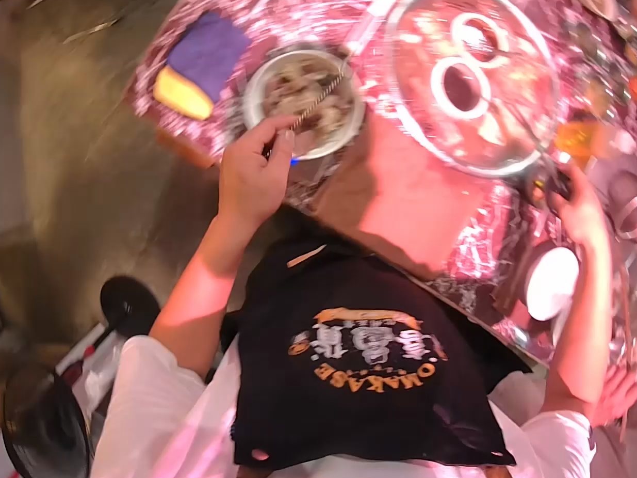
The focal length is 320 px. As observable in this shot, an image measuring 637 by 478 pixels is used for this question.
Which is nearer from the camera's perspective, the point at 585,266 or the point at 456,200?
the point at 585,266

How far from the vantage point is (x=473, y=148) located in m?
0.568

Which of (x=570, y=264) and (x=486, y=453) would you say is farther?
(x=570, y=264)

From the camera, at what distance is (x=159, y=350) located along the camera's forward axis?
0.324m

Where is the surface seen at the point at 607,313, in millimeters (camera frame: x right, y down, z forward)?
(390, 98, 285)

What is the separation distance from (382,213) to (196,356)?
40.7 centimetres

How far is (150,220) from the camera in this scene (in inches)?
54.64

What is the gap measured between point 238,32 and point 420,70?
35.2 centimetres

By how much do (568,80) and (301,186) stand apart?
0.713m

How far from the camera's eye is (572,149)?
0.570 m

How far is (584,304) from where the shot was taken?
30.7 cm

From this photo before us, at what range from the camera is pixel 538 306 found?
595mm

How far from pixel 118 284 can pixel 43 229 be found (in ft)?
1.878

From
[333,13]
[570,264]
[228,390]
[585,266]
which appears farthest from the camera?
[570,264]

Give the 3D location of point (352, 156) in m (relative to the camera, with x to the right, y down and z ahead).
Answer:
(0.061, -0.150, 0.560)

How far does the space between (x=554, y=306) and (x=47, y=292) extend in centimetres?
248.3

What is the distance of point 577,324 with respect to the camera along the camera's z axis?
0.308 meters

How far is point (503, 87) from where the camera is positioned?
532 mm

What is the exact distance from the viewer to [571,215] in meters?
0.332

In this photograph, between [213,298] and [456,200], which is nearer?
[213,298]

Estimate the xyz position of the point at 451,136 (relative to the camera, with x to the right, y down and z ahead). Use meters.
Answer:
(0.260, -0.202, 0.562)

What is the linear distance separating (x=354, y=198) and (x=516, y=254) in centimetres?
40.9

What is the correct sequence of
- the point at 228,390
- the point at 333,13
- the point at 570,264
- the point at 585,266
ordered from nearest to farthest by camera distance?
the point at 228,390, the point at 585,266, the point at 333,13, the point at 570,264
